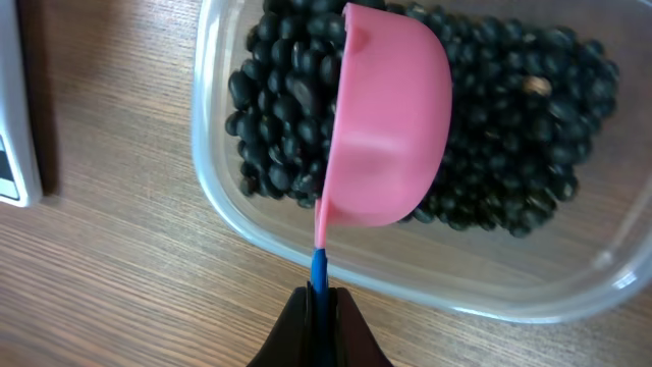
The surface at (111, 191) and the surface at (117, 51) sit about 9.8 centimeters from each other.
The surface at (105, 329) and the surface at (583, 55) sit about 37.6 centimeters from each other.
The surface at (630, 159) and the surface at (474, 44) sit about 10.0 centimeters from each other.
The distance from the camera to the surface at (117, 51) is 20.6 centimeters.
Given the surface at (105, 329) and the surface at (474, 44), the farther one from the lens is the surface at (105, 329).
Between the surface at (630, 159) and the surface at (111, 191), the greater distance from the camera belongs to the surface at (111, 191).
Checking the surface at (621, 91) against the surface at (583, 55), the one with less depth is the surface at (583, 55).
